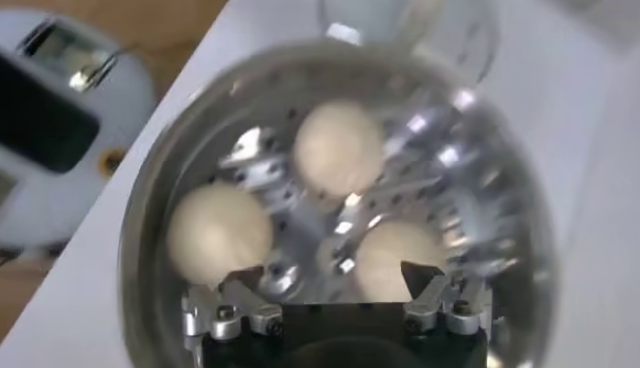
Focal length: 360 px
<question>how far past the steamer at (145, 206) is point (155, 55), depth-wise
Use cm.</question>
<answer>100.2 centimeters.</answer>
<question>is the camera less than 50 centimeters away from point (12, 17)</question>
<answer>No.</answer>
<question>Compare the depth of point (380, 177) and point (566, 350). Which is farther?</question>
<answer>Point (566, 350).</answer>
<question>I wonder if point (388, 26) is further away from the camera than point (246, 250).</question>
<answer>Yes.</answer>
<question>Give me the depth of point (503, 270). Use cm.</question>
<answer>27.1 centimeters.</answer>
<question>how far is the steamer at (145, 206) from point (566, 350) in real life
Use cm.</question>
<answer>57.5 centimeters.</answer>
